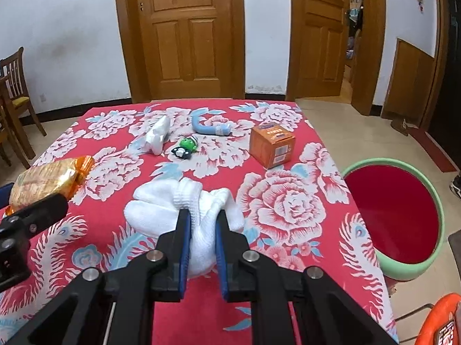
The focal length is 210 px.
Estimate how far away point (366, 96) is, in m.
1.495
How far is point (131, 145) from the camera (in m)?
0.349
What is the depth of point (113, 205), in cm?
24.4
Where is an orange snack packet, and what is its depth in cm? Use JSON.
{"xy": [63, 177], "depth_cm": 12.5}
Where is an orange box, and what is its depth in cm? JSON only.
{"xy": [271, 143], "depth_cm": 25.4}
